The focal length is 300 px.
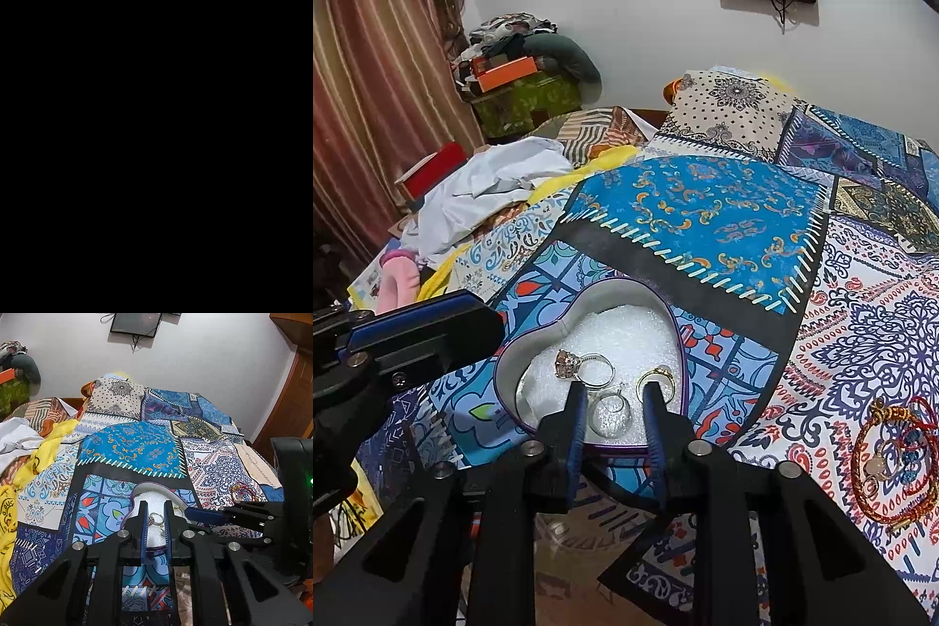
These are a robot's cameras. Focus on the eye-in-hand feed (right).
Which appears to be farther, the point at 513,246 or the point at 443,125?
the point at 443,125

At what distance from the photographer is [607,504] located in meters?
0.121

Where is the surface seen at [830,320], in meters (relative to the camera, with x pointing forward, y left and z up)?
(0.170, -0.141, -0.004)

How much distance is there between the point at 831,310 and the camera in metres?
0.176

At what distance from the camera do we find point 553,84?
116.9 cm

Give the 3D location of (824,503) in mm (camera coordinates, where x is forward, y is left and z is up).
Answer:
(50, -51, -47)

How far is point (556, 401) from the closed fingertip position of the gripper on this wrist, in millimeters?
31

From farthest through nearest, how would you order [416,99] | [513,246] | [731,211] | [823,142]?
[416,99] > [823,142] > [513,246] > [731,211]

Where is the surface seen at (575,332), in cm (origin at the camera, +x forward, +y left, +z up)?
(17.1, 3.0, -1.1)

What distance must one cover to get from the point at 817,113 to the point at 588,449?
71.1cm

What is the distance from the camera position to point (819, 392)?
117mm

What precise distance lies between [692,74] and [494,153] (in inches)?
22.88

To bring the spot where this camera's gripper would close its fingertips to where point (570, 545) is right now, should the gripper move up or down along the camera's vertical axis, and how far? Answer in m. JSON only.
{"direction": "down", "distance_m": 0.063}

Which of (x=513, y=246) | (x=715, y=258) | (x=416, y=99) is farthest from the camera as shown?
(x=416, y=99)

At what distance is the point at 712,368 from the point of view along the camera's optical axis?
16.7cm

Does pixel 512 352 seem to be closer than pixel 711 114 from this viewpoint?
Yes

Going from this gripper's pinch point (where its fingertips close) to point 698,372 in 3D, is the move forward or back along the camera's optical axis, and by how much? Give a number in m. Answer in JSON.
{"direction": "forward", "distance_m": 0.039}

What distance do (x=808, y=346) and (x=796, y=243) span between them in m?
0.090

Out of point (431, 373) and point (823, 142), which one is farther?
point (823, 142)

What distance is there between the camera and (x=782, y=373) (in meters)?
0.156

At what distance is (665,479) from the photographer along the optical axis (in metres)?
0.069

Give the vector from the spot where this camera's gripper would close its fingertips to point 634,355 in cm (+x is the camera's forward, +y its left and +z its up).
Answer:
(2.4, -1.0, 1.7)

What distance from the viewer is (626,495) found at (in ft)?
0.409

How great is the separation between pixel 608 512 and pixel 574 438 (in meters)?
0.064

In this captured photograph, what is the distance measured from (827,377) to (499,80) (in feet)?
5.109

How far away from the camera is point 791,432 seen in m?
0.106

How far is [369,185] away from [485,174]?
3.524 feet
